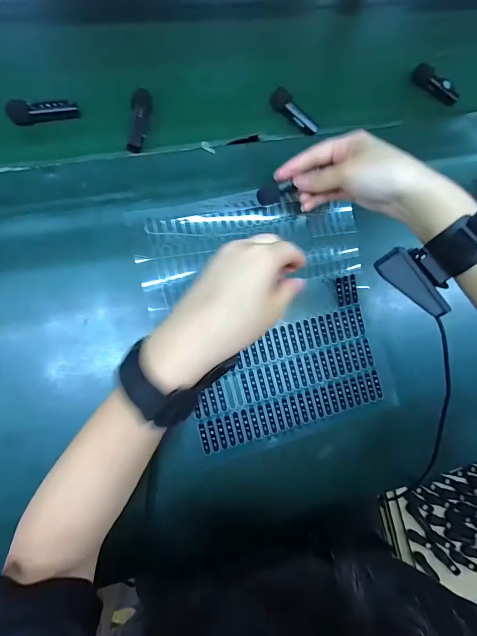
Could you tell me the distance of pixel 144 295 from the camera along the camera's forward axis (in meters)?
0.316

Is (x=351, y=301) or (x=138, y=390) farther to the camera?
(x=351, y=301)

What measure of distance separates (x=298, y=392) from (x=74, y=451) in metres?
0.217

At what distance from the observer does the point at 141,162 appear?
341mm

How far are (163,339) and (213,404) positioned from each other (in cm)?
15.5

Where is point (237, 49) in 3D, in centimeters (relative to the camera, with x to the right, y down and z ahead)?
(-0.2, -34.6, 42.5)

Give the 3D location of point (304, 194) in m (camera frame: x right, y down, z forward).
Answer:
(0.063, -0.119, 0.319)

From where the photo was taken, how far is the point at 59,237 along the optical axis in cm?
31.6

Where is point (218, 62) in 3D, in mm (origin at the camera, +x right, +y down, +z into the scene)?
(-25, -321, 415)

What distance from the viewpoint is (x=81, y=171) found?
12.97 inches

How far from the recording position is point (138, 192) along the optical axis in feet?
1.098

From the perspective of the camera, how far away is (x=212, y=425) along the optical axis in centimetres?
33.5

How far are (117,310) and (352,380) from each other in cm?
25.8

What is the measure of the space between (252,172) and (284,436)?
28.1cm

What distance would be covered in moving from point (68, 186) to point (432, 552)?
35.16 inches

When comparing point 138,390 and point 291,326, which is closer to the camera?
point 138,390

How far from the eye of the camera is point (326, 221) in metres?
0.357

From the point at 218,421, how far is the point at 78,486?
0.474ft

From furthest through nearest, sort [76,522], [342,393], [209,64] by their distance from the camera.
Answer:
[209,64]
[342,393]
[76,522]

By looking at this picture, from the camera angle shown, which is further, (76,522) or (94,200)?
(94,200)

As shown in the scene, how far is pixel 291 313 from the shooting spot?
35.7cm

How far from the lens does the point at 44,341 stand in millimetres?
323

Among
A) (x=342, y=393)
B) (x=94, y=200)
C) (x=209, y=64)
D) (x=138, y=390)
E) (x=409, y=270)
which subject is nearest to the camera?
(x=138, y=390)
